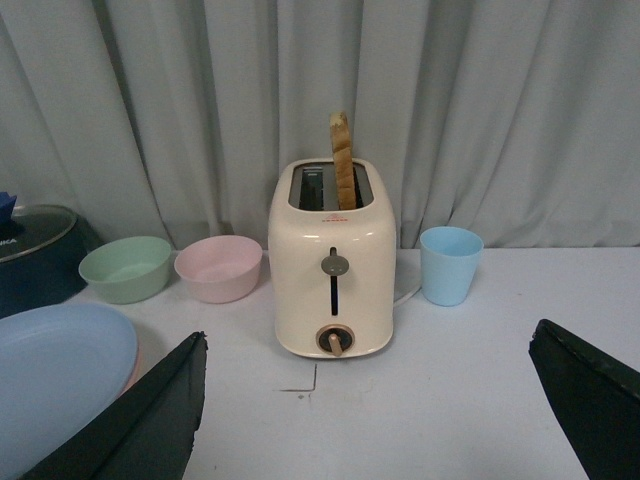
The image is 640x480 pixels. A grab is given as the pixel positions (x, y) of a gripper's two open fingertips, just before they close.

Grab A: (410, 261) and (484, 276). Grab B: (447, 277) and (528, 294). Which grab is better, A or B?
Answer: A

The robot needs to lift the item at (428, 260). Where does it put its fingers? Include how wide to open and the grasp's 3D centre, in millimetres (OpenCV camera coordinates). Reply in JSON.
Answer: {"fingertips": [[411, 265], [482, 276]], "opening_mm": 85, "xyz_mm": [156, 33, 492]}

